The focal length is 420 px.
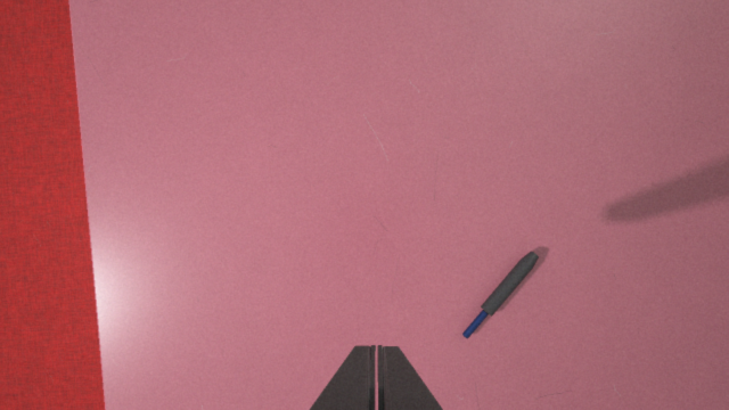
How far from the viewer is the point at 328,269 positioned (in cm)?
23.1

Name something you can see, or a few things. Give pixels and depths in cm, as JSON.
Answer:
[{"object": "plug", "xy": [504, 290], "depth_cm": 22.3}]

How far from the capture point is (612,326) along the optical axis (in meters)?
0.231

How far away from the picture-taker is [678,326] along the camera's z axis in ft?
0.756

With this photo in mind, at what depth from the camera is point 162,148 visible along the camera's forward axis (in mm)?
229

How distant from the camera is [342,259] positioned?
0.231 meters

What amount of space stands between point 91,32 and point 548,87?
0.809 feet

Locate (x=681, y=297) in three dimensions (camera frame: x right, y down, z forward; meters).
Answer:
(0.173, 0.051, 0.230)

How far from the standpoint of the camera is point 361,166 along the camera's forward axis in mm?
228

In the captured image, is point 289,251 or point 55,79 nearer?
point 289,251

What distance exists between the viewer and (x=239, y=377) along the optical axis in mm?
234

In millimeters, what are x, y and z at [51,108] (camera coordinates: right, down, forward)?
(-871, -268, 1171)

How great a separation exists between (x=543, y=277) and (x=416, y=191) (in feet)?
0.276

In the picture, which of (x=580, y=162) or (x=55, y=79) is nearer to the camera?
(x=580, y=162)

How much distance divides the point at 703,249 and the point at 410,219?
0.160 m

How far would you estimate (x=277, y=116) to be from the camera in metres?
0.227

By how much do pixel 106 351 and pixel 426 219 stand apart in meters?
0.192
